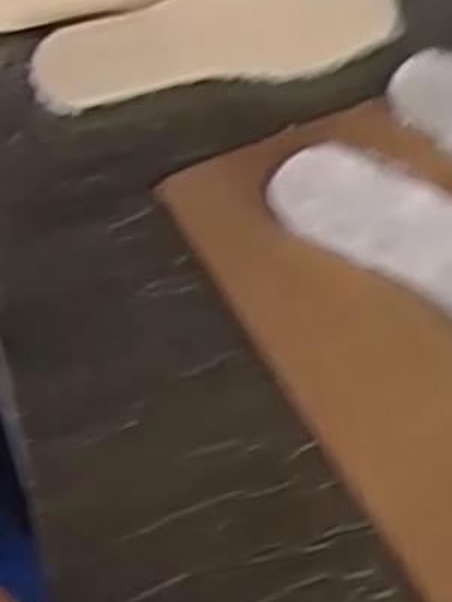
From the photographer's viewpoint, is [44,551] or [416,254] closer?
[44,551]

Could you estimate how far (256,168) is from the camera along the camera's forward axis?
27.47 inches

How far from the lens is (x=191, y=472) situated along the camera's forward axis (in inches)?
22.25

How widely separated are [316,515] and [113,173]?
307 mm

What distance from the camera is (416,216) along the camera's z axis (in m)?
0.657

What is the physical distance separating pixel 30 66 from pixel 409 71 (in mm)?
283

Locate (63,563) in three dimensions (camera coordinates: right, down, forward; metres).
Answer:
(-0.093, 0.149, 0.531)

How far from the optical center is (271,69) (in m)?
0.777

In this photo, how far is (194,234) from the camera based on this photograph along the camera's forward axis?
67.8 cm

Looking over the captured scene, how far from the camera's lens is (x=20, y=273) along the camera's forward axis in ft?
2.178

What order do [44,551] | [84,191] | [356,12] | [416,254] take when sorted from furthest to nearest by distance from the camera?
[356,12] > [84,191] > [416,254] > [44,551]

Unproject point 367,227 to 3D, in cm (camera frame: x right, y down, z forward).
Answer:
(9.5, -4.8, 65.3)

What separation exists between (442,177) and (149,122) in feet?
0.736

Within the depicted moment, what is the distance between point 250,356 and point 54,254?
0.519ft

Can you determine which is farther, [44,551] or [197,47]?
[197,47]

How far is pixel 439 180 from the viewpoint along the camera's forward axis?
27.66 inches

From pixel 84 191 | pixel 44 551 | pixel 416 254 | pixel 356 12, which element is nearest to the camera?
pixel 44 551

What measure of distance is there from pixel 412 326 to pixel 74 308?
0.732 ft

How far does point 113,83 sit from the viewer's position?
29.63 inches

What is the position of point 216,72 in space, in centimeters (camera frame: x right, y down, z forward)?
(-0.6, -17.4, 77.3)

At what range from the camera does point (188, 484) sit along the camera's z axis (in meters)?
0.559

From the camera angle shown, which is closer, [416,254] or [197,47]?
[416,254]

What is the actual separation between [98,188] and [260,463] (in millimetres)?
253
